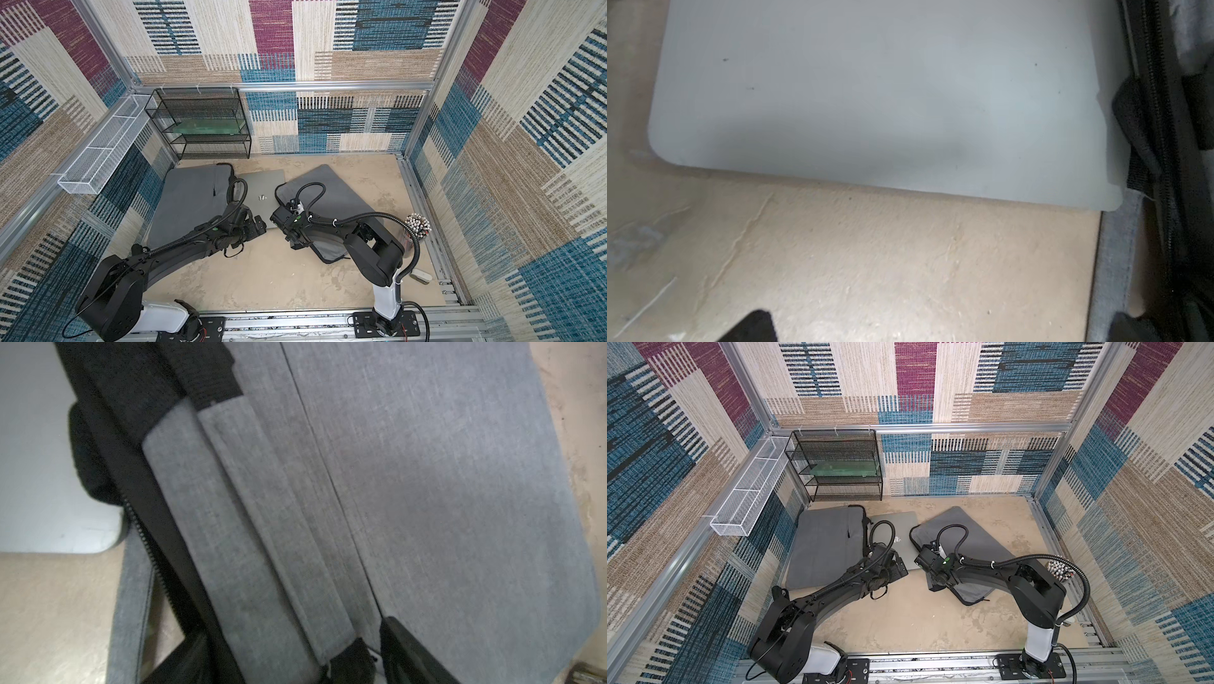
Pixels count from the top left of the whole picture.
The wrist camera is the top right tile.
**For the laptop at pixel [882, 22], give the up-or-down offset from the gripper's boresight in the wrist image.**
up by 2.6 in

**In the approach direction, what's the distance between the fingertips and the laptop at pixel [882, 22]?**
approx. 2.9 in

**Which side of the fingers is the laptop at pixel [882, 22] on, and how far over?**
left by 1.0 in

